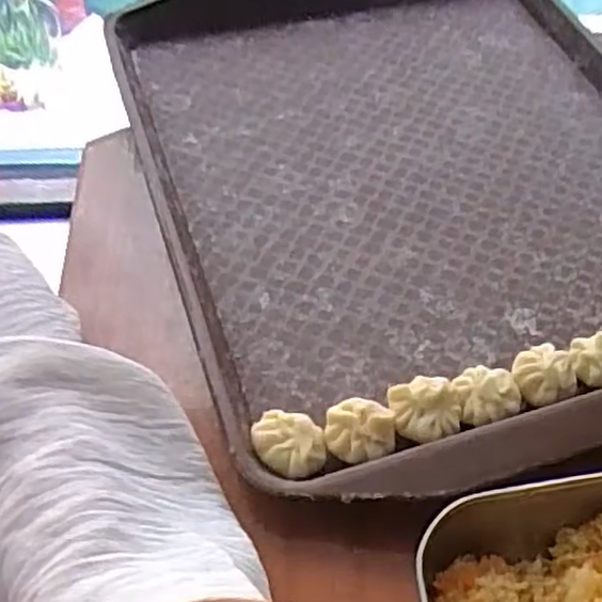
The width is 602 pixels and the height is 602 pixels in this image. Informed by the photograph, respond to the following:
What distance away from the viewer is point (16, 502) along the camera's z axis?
9.62 inches

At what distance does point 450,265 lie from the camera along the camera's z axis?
0.397m

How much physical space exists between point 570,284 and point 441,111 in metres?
0.164

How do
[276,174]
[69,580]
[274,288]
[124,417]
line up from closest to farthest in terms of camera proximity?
[69,580] < [124,417] < [274,288] < [276,174]

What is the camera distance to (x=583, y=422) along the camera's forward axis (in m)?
0.293

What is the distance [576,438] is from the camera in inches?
11.37

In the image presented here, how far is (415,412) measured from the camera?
12.45 inches

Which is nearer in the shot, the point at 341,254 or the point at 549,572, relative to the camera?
the point at 549,572

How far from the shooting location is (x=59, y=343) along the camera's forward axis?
298 millimetres

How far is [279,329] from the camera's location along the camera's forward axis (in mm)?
371

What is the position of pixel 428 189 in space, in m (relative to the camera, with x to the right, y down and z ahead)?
(0.074, -0.062, 0.438)

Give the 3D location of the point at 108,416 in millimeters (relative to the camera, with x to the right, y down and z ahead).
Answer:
(-69, 44, 290)

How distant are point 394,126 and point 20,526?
334 mm

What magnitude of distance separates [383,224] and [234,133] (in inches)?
4.60

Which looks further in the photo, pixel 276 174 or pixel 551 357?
pixel 276 174

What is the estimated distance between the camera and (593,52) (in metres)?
0.516

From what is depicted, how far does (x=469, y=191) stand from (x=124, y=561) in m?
0.293

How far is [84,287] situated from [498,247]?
0.212 meters

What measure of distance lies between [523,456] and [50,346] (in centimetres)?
18.2

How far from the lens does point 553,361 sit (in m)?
0.325

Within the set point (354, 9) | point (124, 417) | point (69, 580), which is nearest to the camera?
point (69, 580)

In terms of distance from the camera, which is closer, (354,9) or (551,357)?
(551,357)

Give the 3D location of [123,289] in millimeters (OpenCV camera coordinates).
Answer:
(-86, -3, 401)
